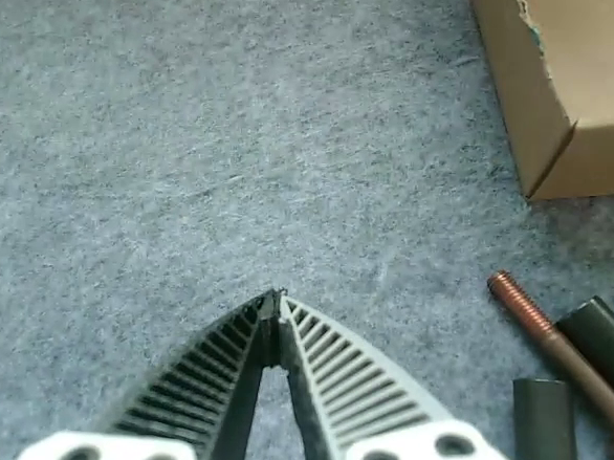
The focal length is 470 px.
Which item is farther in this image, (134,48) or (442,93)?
(134,48)

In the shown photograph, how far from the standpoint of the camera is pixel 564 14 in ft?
0.773

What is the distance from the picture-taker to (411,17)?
0.822ft

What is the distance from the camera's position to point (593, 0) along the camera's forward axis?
0.237 meters

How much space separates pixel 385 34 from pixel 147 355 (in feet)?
0.638

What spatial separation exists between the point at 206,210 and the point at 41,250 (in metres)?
0.080

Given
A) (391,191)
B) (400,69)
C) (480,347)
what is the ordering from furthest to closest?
1. (400,69)
2. (391,191)
3. (480,347)

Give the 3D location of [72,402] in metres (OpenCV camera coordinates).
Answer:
(-0.093, 0.069, 0.189)

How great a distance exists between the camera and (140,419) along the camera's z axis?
0.085 m

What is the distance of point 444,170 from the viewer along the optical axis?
21.0 cm

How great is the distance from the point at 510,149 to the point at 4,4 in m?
0.317

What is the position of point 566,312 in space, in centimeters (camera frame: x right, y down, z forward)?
(9.7, 3.1, 17.8)

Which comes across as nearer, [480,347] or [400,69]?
[480,347]

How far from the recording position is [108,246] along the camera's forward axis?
217 millimetres

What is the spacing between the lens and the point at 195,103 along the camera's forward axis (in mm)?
245

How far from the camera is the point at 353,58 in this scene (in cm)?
24.4

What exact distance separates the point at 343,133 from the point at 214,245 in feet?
0.263

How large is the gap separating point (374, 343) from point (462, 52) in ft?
0.496

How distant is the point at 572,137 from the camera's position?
154mm

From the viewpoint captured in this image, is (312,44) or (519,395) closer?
(519,395)

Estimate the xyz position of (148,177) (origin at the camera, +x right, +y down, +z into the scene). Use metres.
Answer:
(-0.077, -0.025, 0.229)

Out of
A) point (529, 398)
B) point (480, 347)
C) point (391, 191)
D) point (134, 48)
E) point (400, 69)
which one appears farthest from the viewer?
point (134, 48)

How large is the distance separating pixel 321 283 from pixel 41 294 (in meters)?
0.125
